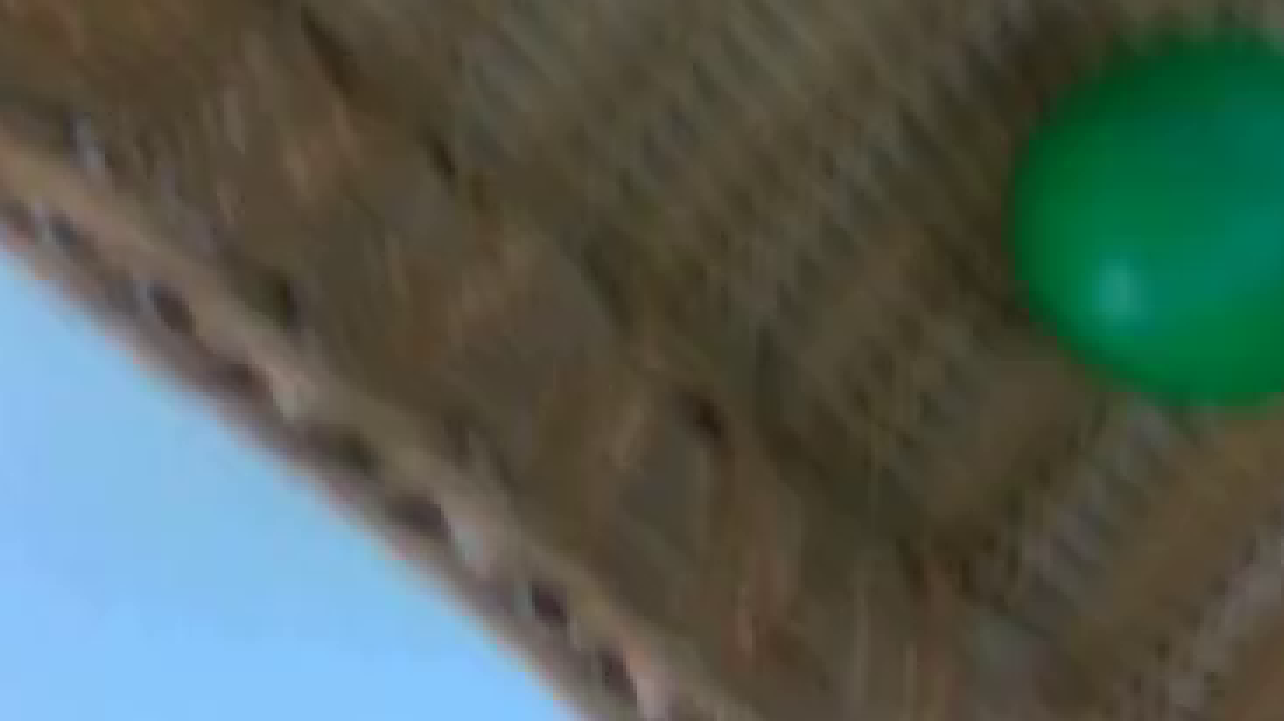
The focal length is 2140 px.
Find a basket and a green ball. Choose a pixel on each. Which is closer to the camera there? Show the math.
Basket: pixel (516, 36), depth ≈ 26.2 cm
Green ball: pixel (1215, 218), depth ≈ 23.6 cm
Comparison: 23.6 < 26.2
Closer to the camera: green ball
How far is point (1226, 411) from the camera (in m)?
0.264
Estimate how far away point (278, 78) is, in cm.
25.7
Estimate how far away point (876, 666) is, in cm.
25.0
